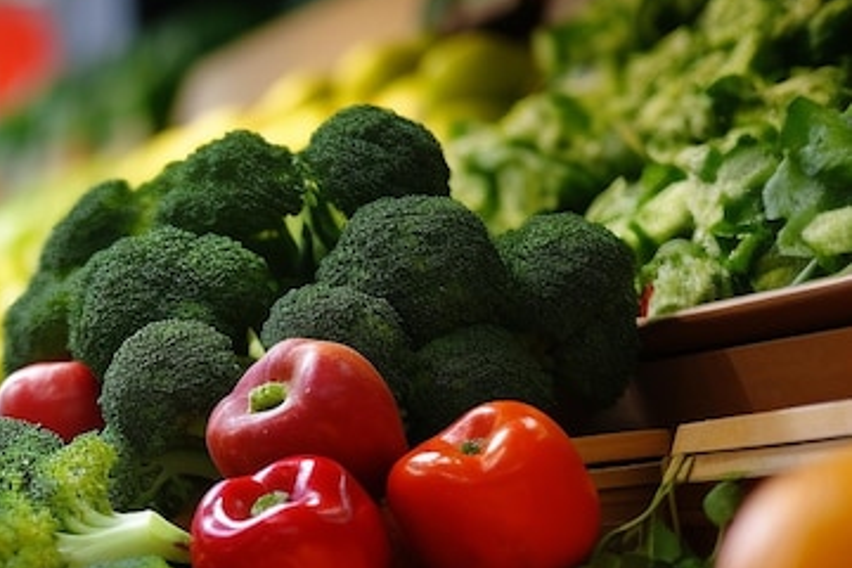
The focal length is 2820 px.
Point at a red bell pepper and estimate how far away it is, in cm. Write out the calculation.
Position in the image: (495, 502)
Endpoints: (389, 491), (599, 514)
Span in pixels = sqrt((599 - 389)^2 + (514 - 491)^2) = 211 px
Real span ≈ 7.3 cm
Depth = focal length * real span / span in pixels = 2820 * 7.3 / 211 = 97.6 cm
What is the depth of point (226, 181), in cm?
114.2
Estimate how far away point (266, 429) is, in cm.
100.2
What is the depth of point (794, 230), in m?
1.099
